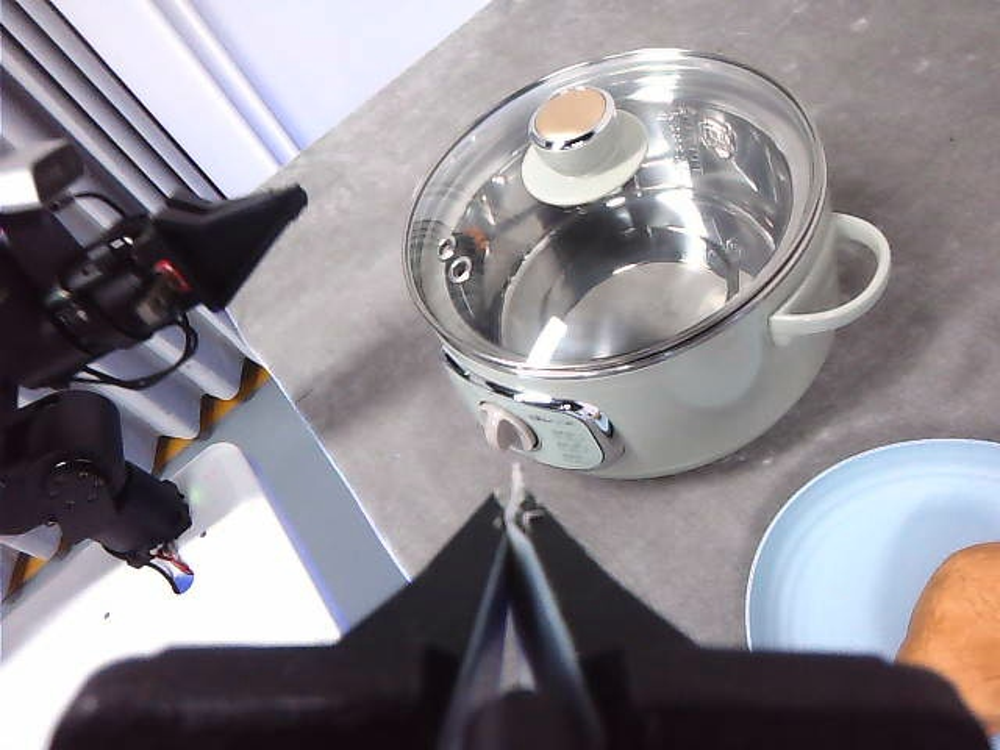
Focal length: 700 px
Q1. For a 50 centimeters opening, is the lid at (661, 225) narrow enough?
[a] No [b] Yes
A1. [b]

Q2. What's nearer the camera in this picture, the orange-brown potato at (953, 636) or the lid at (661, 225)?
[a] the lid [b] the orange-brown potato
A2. [b]

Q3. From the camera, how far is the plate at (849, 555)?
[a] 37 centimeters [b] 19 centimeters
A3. [a]

